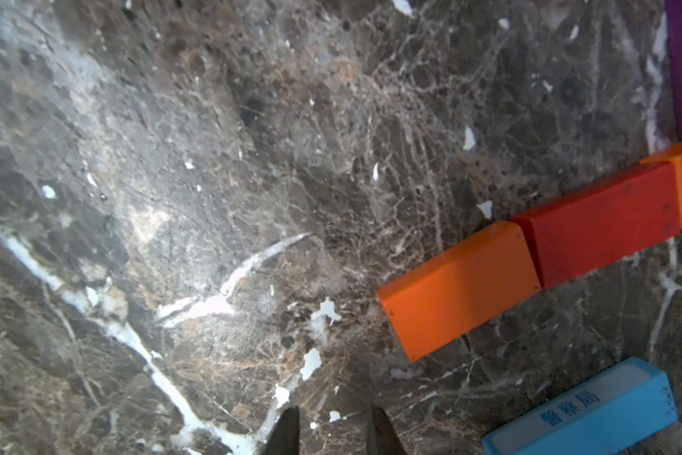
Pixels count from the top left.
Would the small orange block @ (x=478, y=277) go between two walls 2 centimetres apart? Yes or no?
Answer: No.
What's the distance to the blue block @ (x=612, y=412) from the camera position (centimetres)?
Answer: Roughly 13.5 centimetres.
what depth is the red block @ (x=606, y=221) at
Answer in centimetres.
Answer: Roughly 11.7 centimetres.
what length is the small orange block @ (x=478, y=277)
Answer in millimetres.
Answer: Roughly 61 millimetres.
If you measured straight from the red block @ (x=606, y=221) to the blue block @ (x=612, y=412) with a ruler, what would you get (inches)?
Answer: Roughly 3.3 inches.
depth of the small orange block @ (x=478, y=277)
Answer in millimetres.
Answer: Roughly 117 millimetres.
